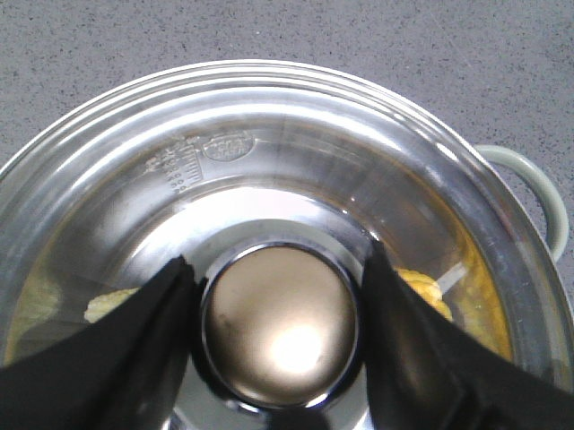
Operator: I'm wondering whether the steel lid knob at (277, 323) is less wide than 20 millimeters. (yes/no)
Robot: No
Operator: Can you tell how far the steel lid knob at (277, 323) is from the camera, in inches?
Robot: 4.1
